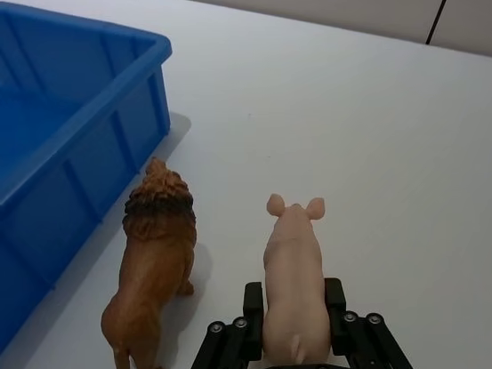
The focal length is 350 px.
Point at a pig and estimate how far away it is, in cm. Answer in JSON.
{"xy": [293, 266], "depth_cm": 15.9}
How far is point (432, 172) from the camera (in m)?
0.282
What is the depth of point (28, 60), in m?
0.276
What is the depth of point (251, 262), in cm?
21.6
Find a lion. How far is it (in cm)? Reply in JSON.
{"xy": [156, 257], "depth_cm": 15.5}
